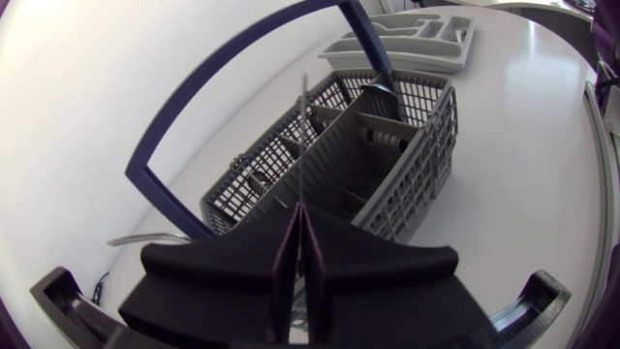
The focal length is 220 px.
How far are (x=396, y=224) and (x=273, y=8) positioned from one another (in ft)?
2.71

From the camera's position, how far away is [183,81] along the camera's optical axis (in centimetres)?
10.2

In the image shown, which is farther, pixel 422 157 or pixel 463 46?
pixel 463 46

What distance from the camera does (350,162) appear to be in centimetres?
20.2

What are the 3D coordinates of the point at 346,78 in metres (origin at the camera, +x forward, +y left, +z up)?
(0.246, -0.054, 0.096)

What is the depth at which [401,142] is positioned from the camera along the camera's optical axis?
6.51 inches

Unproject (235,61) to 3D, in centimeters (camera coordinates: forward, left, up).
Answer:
(66.0, 21.7, 32.2)

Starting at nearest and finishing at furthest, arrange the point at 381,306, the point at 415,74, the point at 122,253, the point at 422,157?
the point at 381,306 < the point at 422,157 < the point at 415,74 < the point at 122,253

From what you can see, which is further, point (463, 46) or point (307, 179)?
point (463, 46)

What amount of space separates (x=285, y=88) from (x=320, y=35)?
16.15 inches

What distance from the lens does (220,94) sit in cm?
66.0

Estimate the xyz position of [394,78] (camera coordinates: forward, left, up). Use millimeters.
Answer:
(196, -94, 80)

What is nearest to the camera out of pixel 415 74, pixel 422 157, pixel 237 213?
pixel 422 157

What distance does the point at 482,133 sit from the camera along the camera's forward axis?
212 mm

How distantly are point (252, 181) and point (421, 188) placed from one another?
156 millimetres

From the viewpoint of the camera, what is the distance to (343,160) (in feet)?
0.64

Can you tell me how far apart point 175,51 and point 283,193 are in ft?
2.04

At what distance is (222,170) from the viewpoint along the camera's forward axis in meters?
0.48

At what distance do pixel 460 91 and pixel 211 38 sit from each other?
686 mm

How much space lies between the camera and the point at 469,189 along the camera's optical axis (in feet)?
0.61

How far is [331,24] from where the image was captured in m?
0.86

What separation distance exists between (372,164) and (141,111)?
63.6cm
